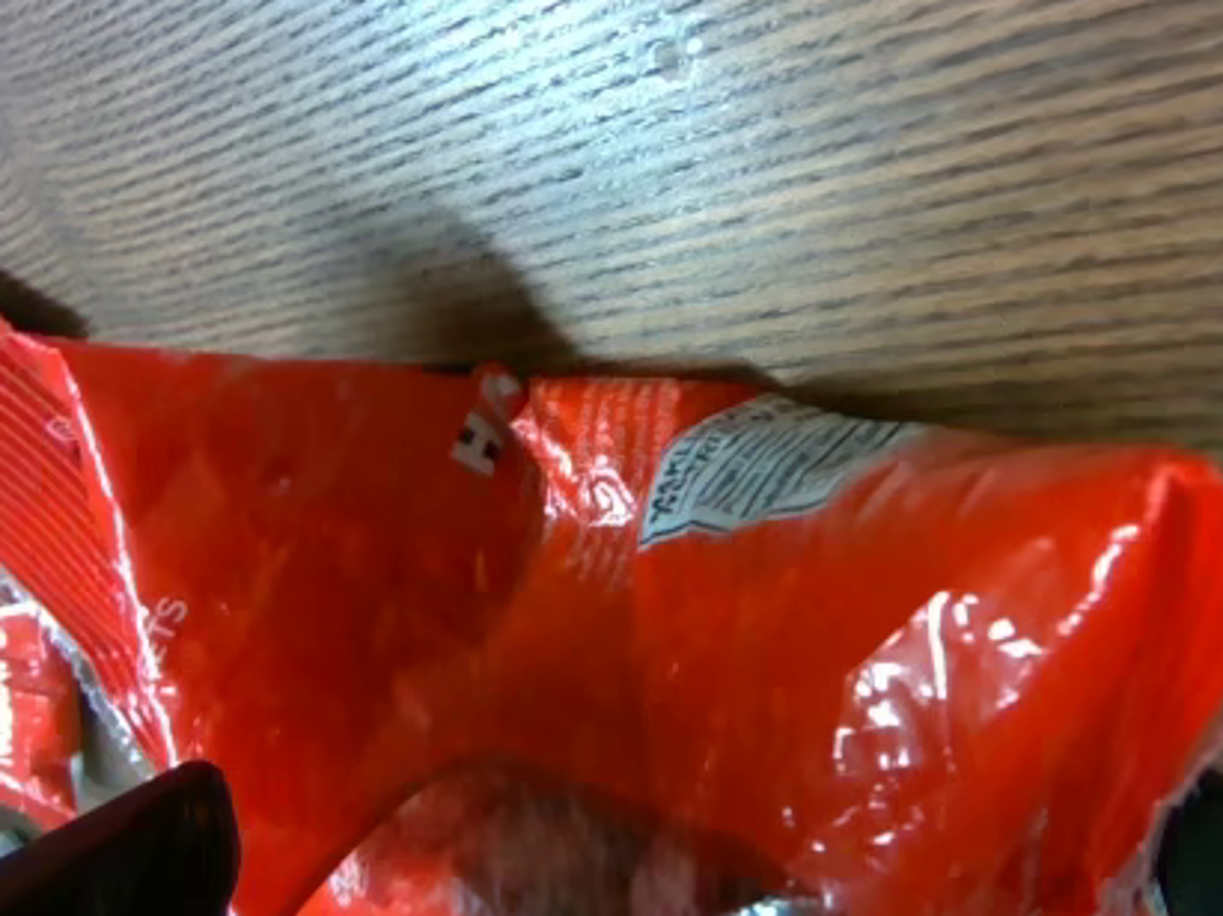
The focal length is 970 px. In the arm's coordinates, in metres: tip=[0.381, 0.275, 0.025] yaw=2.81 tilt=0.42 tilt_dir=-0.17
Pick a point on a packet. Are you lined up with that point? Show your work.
Packet: pixel (703, 688)
Spot straight below the gripper: (697, 812)
Error right in the picture ≈ -0.001 m
Error up in the picture ≈ 0.011 m
Picture right, in the arm's axes = (cos(yaw), sin(yaw)) = (cos(2.81), sin(2.81)) = (-0.946, 0.326)
Picture up, in the arm's axes = (-sin(yaw), cos(yaw)) = (-0.326, -0.946)
Move = error right × picture right + error up × picture up = -0.001 × (-0.946, 0.326) + 0.011 × (-0.326, -0.946) = (-0.003, -0.011) m
Target = tip + move = (0.381, 0.275) + (-0.003, -0.011) = (0.378, 0.264) m
Distance to move = √((-0.003)² + (-0.011)²) = 0.011 m
Lined up (within 0.02 m)? 0.011 < 0.02, so yes
